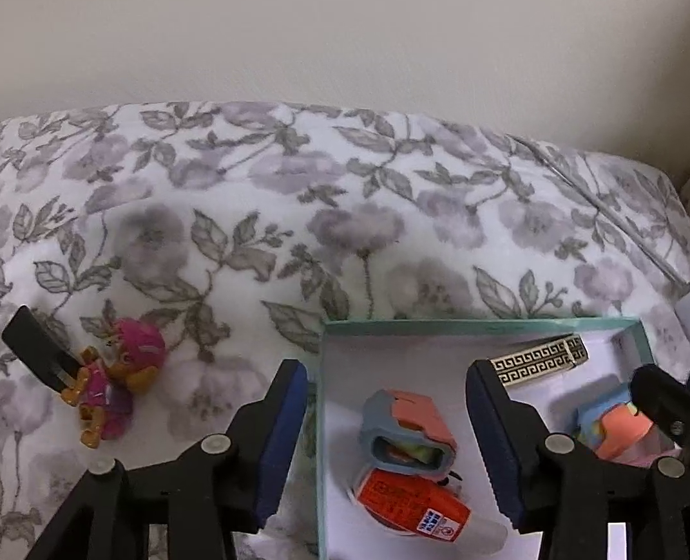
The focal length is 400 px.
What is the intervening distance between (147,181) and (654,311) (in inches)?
17.99

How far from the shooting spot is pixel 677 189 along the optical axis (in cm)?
41.9

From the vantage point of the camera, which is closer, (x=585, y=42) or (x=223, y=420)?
(x=223, y=420)

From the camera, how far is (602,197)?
33.6 cm

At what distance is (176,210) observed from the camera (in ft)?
0.95

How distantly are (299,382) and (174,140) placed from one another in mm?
316

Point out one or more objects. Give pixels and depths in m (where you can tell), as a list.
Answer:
- grey-and-orange toy case (408,425): 0.160 m
- orange glue bottle (418,506): 0.157 m
- teal-rimmed white box (323,406): 0.199 m
- blue-and-orange toy case (611,422): 0.195 m
- gold-patterned bar (537,361): 0.223 m
- black block (35,351)

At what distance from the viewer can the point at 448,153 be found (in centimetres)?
34.6

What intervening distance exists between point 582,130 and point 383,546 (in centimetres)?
45.6

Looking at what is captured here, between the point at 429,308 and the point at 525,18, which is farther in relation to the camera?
the point at 525,18

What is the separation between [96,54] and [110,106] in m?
0.07

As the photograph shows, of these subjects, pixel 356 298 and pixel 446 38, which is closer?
pixel 356 298

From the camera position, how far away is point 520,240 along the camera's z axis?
0.970 feet

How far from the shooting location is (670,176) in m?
0.41

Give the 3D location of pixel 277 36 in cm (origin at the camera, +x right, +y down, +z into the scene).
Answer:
(-7.0, -23.2, 32.5)

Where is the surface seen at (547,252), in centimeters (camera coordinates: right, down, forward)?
(16.4, -2.2, 29.2)

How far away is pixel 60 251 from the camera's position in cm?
26.4

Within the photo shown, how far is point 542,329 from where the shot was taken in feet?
0.76
